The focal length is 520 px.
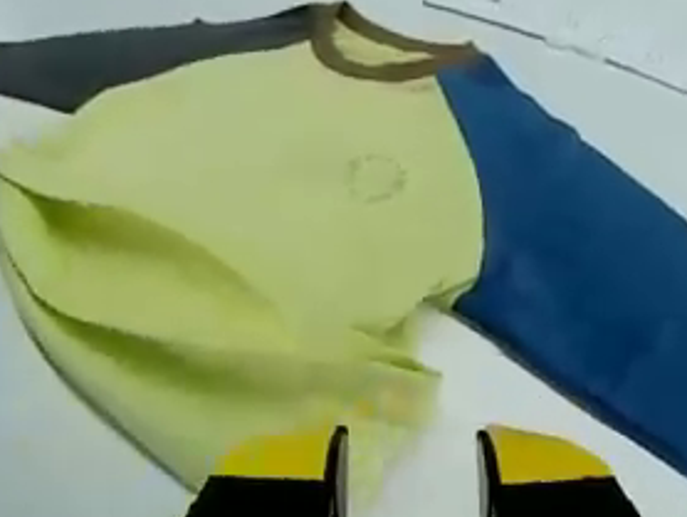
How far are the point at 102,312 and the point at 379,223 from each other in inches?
5.94

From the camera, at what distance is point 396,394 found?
0.671 ft

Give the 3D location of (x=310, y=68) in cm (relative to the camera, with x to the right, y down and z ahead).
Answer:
(-2.7, -14.0, 37.1)

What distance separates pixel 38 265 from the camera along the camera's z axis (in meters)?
0.254

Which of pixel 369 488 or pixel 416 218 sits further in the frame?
pixel 416 218

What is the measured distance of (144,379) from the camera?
0.222m

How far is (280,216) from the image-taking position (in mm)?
281

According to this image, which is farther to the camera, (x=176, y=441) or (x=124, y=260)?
(x=124, y=260)

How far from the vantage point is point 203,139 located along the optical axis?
0.327 m

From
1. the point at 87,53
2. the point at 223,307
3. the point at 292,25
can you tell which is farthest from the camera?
the point at 87,53

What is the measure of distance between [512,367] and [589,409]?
0.130 feet

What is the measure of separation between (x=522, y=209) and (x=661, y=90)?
0.179 metres

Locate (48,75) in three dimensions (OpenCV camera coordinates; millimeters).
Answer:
(-297, -168, 434)

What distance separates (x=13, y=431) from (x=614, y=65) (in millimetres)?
469

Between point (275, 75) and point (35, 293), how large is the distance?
9.02 inches

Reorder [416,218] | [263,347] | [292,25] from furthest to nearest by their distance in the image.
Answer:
1. [292,25]
2. [416,218]
3. [263,347]

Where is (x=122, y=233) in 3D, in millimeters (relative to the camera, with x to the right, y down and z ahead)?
(-124, -11, 276)

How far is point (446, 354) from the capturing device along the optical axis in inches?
9.00

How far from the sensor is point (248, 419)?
8.26 inches

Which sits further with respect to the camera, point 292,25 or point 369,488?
point 292,25

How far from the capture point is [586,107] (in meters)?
0.319

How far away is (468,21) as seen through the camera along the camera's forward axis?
40.4 centimetres

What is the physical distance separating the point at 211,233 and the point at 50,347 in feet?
0.354
